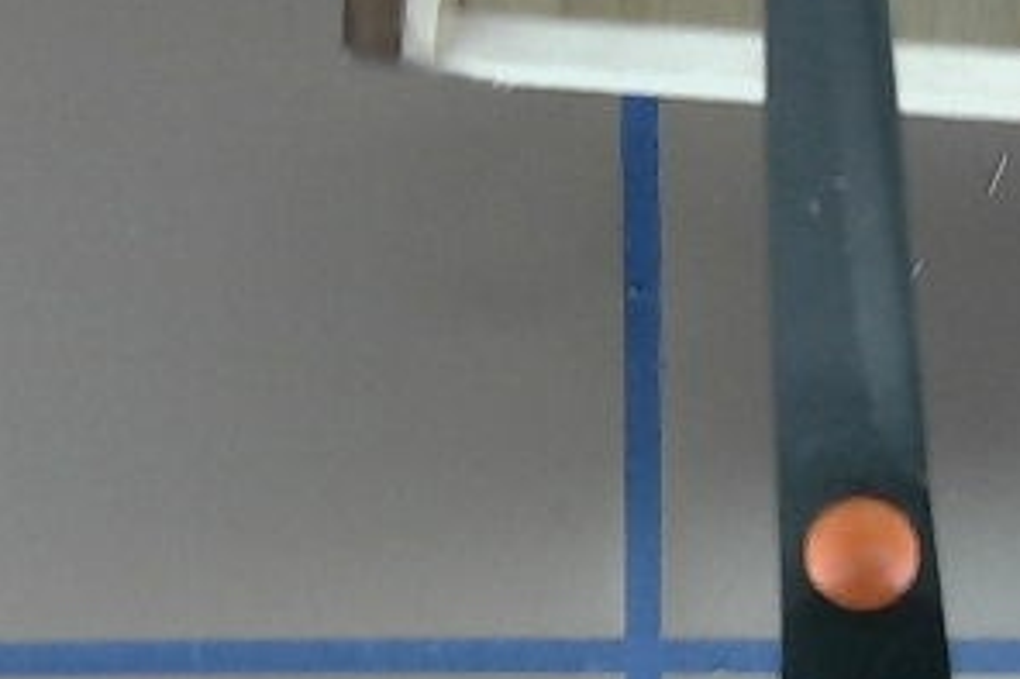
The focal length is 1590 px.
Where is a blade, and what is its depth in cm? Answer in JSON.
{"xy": [863, 670], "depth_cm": 13.8}
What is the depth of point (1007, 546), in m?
0.439
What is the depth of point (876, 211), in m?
0.140
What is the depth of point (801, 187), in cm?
14.1
